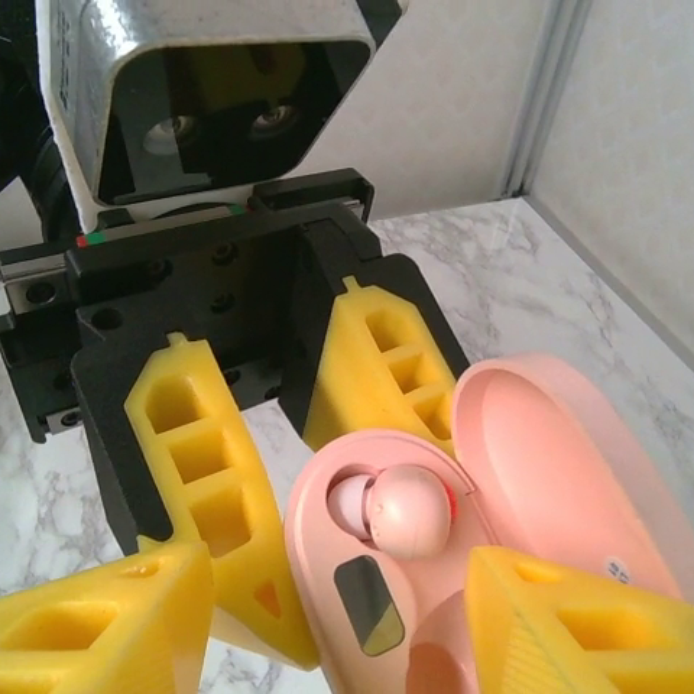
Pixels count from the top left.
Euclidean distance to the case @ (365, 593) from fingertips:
1 centimetre
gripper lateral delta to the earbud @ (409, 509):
Right: 1 centimetre
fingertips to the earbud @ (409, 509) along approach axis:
1 centimetre
